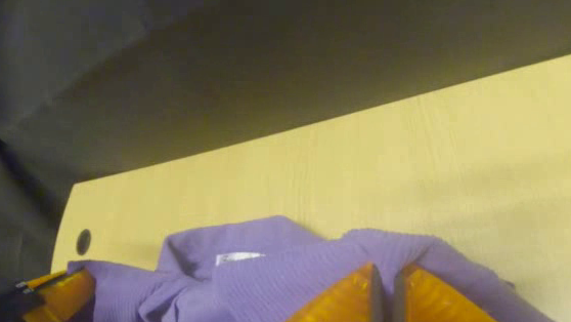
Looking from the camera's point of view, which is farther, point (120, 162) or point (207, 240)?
point (120, 162)

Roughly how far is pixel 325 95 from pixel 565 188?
26.6 centimetres

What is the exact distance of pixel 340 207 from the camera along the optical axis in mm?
292

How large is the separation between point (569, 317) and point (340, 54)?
0.33 metres

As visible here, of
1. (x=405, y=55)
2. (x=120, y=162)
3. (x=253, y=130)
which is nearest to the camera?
(x=405, y=55)

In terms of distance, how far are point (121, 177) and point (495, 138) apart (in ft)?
2.00

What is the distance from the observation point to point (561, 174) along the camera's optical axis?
0.631ft

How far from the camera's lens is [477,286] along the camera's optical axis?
0.13 metres

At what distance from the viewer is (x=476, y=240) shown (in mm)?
209

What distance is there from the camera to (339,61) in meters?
0.32

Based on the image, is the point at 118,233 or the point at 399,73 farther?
the point at 118,233

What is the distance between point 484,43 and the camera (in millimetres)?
267

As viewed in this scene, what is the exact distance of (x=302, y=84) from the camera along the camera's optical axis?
34.8 centimetres

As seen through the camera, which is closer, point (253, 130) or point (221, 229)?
point (221, 229)

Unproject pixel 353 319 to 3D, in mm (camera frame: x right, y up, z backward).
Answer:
(19, -63, -101)

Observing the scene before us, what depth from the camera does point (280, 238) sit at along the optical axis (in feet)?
0.93

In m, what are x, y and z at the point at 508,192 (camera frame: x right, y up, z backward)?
(0.171, -0.034, -0.214)

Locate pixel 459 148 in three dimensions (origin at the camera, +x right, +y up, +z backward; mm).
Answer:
(153, 10, -260)

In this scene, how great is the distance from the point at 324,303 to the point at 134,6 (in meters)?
0.34

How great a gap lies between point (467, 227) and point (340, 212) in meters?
0.11

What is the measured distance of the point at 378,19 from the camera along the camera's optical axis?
0.27 meters

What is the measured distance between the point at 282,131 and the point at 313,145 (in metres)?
0.06

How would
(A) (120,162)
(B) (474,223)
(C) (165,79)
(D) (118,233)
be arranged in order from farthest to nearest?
1. (A) (120,162)
2. (D) (118,233)
3. (C) (165,79)
4. (B) (474,223)
